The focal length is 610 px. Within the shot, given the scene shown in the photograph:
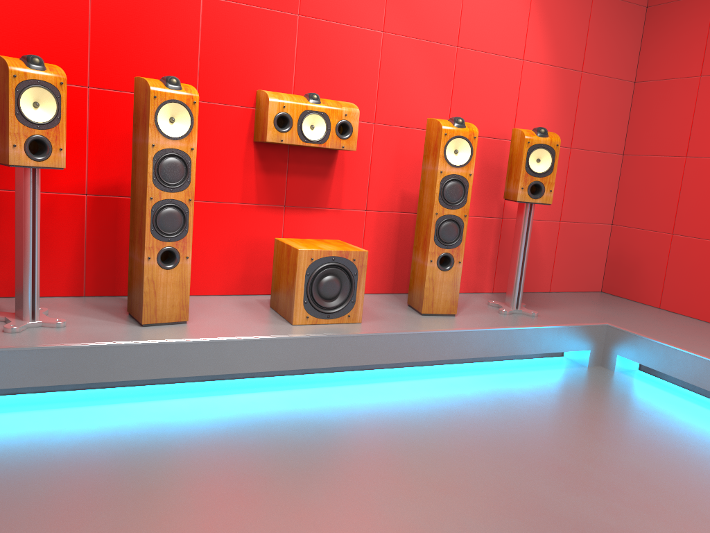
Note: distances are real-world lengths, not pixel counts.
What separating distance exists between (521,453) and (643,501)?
17.1 inches

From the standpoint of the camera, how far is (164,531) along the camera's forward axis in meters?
1.65

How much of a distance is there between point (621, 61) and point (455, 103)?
1.38m

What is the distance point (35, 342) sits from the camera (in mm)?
2299

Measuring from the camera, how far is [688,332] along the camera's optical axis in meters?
3.47

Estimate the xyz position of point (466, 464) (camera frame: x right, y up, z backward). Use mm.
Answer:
(399, -705, -2189)

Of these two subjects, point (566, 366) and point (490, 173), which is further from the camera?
point (490, 173)

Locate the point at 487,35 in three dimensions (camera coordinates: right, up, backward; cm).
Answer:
(80, 140, -372)

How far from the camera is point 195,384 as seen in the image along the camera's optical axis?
269cm

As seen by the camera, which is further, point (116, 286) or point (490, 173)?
point (490, 173)

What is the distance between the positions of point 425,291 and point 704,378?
141 cm

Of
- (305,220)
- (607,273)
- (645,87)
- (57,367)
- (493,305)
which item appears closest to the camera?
(57,367)

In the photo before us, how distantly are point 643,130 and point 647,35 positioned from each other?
647mm

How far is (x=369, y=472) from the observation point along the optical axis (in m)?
2.07

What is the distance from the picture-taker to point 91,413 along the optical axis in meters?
2.31

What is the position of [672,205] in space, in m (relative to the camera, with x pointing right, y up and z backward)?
(2.08, 0.40, -4.03)

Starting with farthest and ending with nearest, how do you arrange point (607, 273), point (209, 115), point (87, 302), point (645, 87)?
point (607, 273) → point (645, 87) → point (209, 115) → point (87, 302)

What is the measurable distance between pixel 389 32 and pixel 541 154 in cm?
109

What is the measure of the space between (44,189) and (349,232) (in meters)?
1.59

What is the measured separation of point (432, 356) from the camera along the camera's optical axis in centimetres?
301

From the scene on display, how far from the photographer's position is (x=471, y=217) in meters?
3.92

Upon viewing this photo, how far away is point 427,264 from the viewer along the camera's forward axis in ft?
10.6

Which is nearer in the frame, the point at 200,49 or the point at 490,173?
the point at 200,49
